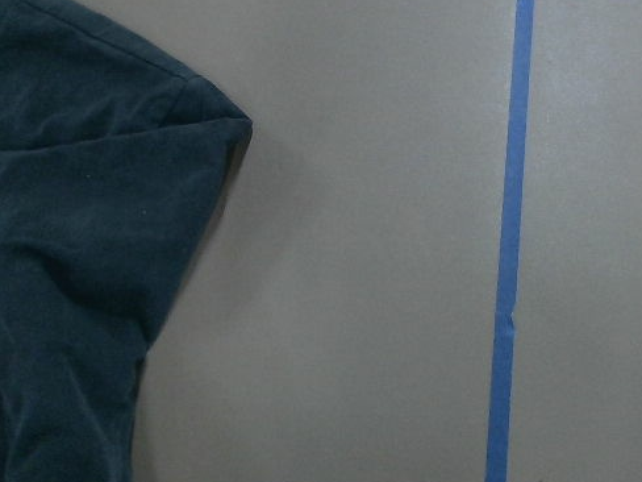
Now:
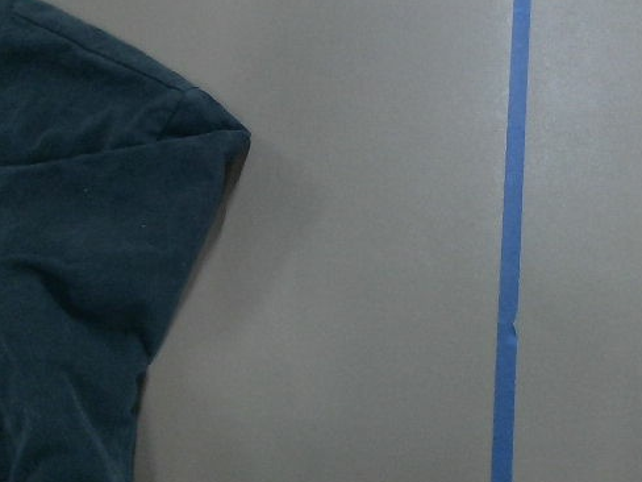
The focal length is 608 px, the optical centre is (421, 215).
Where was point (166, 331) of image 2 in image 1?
[165, 317]
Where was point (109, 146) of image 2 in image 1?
[112, 133]
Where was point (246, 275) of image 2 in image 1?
[246, 263]
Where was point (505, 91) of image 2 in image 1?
[507, 84]
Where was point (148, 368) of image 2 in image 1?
[146, 353]
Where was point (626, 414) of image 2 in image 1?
[622, 406]
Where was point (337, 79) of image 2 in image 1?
[339, 70]
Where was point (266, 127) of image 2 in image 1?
[268, 116]
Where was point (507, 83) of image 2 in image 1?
[509, 76]
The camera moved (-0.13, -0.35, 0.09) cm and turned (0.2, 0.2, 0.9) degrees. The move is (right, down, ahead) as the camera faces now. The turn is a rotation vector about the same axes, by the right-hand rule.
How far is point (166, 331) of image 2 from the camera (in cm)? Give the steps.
In image 1: (165, 317)
Lens distortion: small
With the camera's turn undone = (165, 317) rotated by (-0.2, -0.2, -0.9) degrees = (164, 323)
Parallax in y = 323 − 331 = -8 px, too small to triangulate
Depth by eye ≈ 31.2 cm
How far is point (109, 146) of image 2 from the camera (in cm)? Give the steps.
In image 1: (112, 133)
Lens distortion: small
With the camera's turn undone = (112, 133) rotated by (-0.2, -0.2, -0.9) degrees = (108, 140)
Parallax in y = 140 − 146 = -6 px, too small to triangulate
Depth by eye ≈ 33.4 cm
